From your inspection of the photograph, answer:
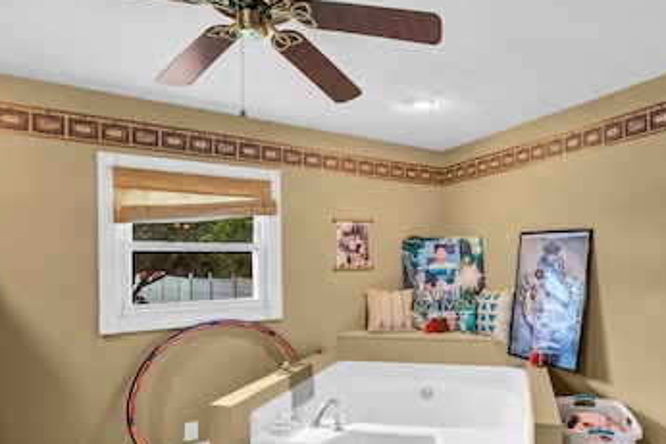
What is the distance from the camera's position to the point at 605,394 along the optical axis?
2.60 meters

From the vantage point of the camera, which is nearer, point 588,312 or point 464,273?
point 588,312

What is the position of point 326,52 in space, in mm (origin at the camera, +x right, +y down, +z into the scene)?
(16, -879, 2585)

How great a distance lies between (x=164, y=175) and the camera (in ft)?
11.6

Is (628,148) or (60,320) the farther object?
(60,320)

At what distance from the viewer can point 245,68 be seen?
2.89m

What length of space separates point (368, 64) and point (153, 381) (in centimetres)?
252

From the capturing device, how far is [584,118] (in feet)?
9.58

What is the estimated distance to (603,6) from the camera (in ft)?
6.09

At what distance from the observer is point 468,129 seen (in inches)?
146

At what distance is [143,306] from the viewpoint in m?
3.46

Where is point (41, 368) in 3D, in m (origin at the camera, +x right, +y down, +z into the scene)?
(-1.67, 0.91, 3.21)

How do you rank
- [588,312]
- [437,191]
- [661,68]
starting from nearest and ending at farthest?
1. [661,68]
2. [588,312]
3. [437,191]

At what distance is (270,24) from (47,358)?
8.35 feet

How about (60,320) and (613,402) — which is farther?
(60,320)

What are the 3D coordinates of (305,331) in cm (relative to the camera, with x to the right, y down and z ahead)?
(-17, 90, 378)

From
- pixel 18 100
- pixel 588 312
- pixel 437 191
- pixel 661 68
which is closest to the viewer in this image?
pixel 661 68

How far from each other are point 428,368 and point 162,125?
2546 mm

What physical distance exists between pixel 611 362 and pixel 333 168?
2.65 metres

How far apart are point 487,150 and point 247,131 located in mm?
1941

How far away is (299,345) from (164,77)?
2.23m

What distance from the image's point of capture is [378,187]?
4.17 m

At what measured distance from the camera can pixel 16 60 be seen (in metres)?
3.08
